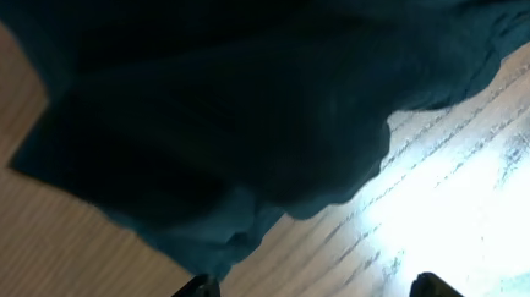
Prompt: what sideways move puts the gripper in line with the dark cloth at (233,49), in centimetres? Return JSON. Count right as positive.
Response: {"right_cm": -3}

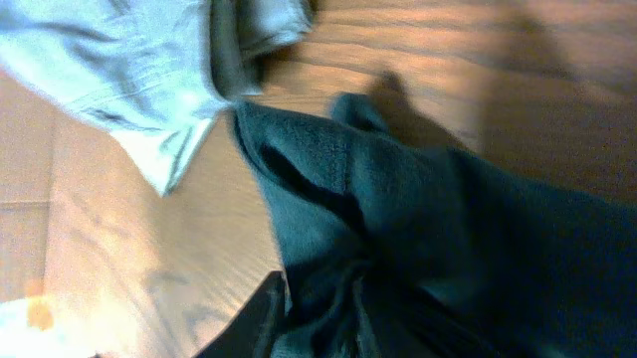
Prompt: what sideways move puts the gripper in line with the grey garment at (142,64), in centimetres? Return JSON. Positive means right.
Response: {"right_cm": -13}

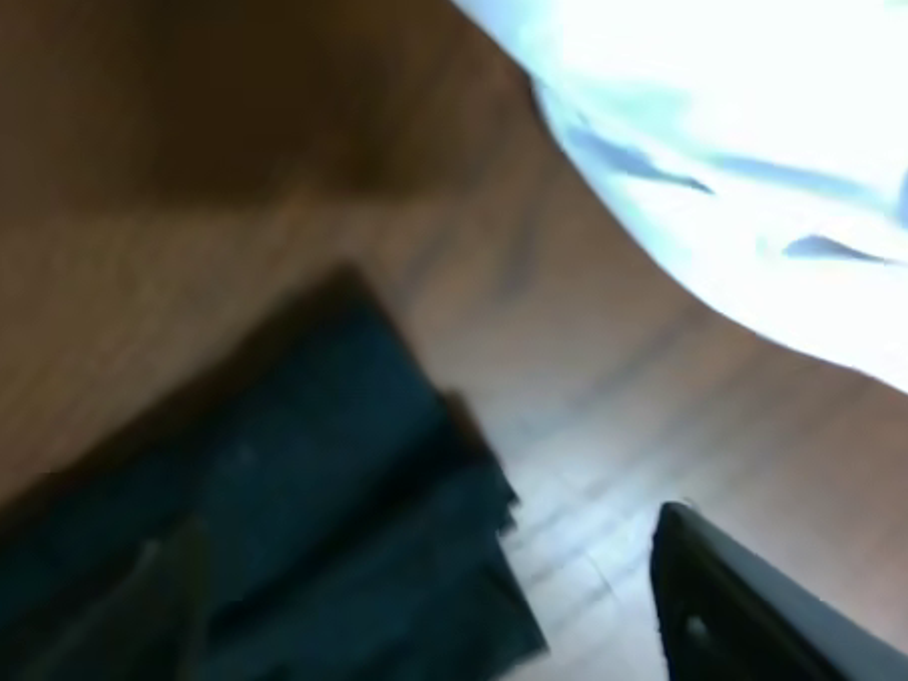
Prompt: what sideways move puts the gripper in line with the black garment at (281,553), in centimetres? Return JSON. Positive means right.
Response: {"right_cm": -4}

